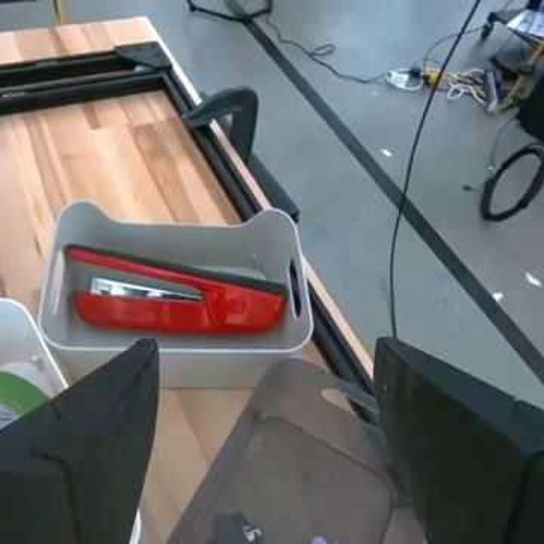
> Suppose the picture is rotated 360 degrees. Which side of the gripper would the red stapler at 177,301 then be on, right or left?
left
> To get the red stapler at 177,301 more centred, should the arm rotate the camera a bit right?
no
